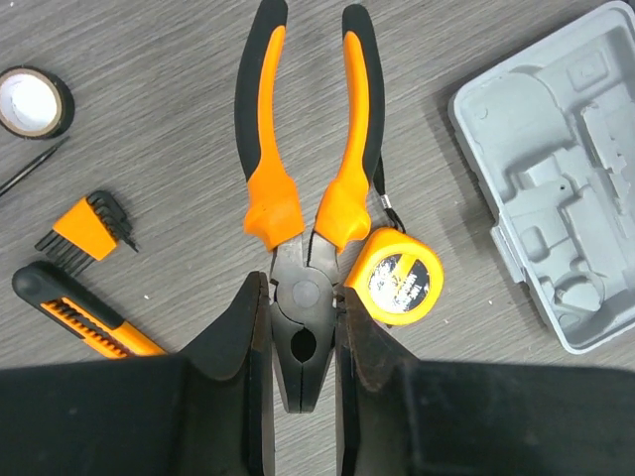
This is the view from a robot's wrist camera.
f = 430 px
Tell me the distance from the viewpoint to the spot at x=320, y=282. 12.4 cm
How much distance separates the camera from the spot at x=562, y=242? 29.0 cm
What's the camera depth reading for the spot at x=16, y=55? 25.4 cm
